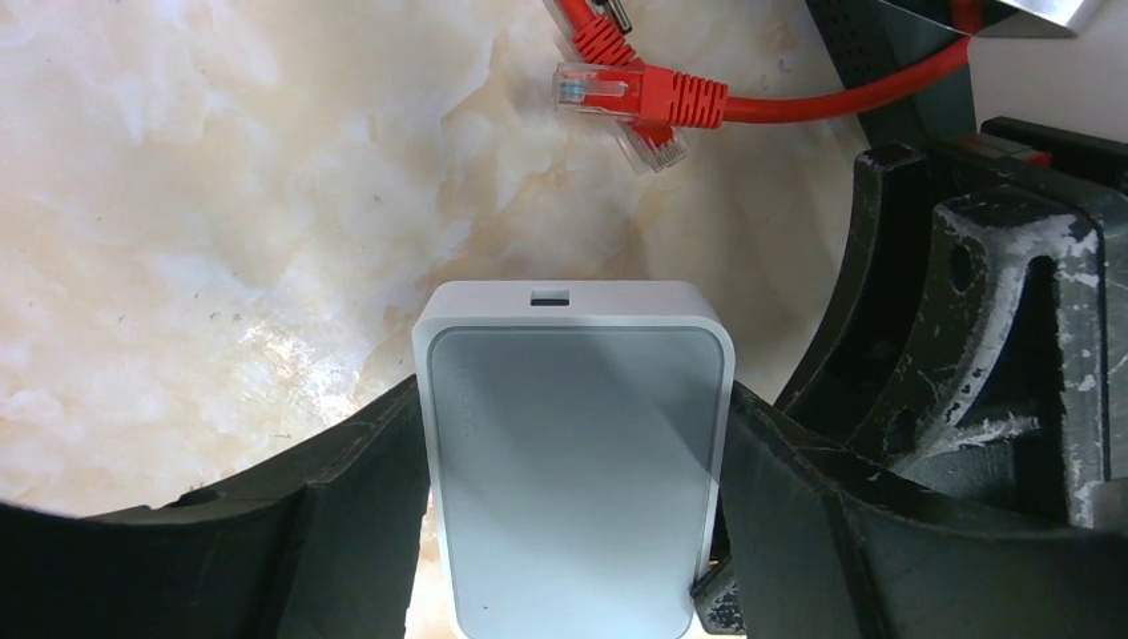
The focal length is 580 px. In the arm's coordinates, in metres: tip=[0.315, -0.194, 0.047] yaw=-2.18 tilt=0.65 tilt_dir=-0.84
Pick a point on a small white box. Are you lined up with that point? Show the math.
Small white box: at (577, 369)
Going straight down, the gripper lands at: (573, 394)
Error right in the image ≈ -0.003 m
Error up in the image ≈ 0.014 m
Image right, in the arm's axes = (cos(yaw), sin(yaw)) = (cos(-2.18), sin(-2.18)) = (-0.572, -0.820)
Image up, in the arm's axes = (-sin(yaw), cos(yaw)) = (0.820, -0.572)
Move = error right × image right + error up × image up = -0.003 × (-0.572, -0.820) + 0.014 × (0.820, -0.572) = (0.013, -0.006) m
Goal = tip + move = (0.315, -0.194) + (0.013, -0.006) = (0.328, -0.200) m
Length of the move = √(0.013² + (-0.006)²) = 0.014 m
Lined up (within 0.02 m)? 0.014 < 0.02, so yes
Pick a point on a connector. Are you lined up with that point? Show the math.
Connector: at (652, 96)
Going straight down, the gripper lands at: (573, 394)
Error right in the image ≈ 0.021 m
Error up in the image ≈ 0.073 m
Image right, in the arm's axes = (cos(yaw), sin(yaw)) = (cos(-2.18), sin(-2.18)) = (-0.572, -0.820)
Image up, in the arm's axes = (-sin(yaw), cos(yaw)) = (0.820, -0.572)
Move = error right × image right + error up × image up = 0.021 × (-0.572, -0.820) + 0.073 × (0.820, -0.572) = (0.048, -0.059) m
Goal = tip + move = (0.315, -0.194) + (0.048, -0.059) = (0.363, -0.253) m
Length of the move = √(0.048² + (-0.059)²) = 0.076 m
Lined up (within 0.02 m)? 0.076 ≥ 0.02, so no
